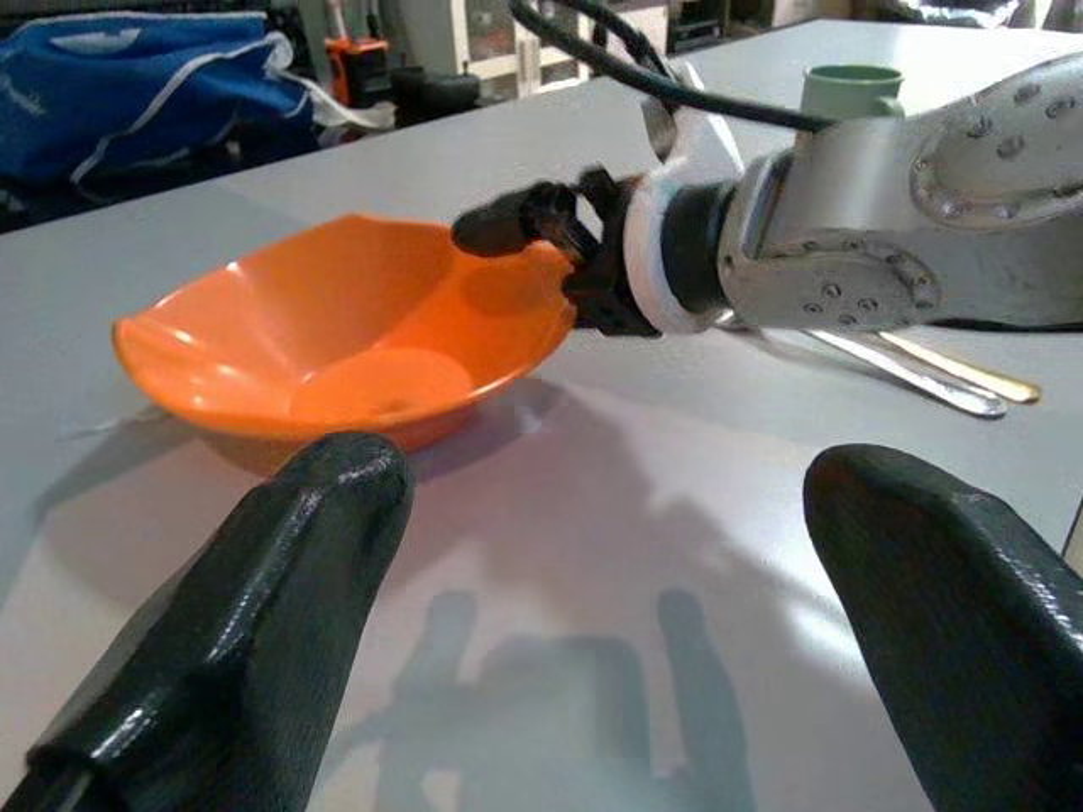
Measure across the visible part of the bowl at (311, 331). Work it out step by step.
Actual size ~ 18.3 cm
Edges: (112, 335), (570, 328)
Size in pixels = sqrt((570 - 112)**2 + (335 - 328)**2) = 458 px
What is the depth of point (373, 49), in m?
0.82
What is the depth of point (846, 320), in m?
0.21
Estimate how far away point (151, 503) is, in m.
0.28
